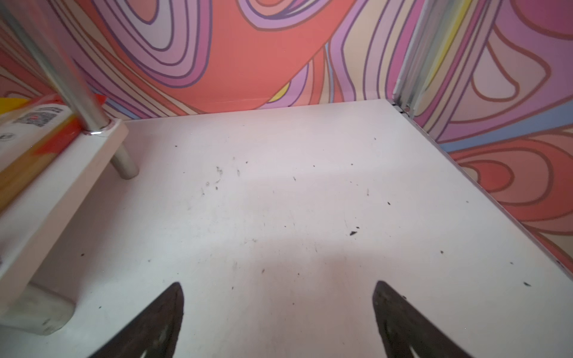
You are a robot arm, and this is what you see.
Prompt: Estimate the real-world distance between the surface at (298, 233) and the surface at (226, 295). Report lengths in m. Leave out the unit.
Response: 0.081

Prompt: Give the 3D distance separating the surface at (314, 173) and the surface at (344, 147). Report lengths in m. Leave out the unit.
Response: 0.070

Prompt: At what distance from the camera does the surface at (298, 233) appear, in m? Leave out the unit.
Response: 0.199

Prompt: Relative to the surface at (226, 295), how far back does the surface at (397, 181) sit, in m? Leave out the unit.
Response: 0.075

Prompt: Checking: how far is the surface at (344, 147) from my camera right now, in m? Leave out the unit.
Response: 0.288

Prompt: At what distance from the camera does the surface at (314, 173) appear, in m? Leave out the unit.
Response: 0.255

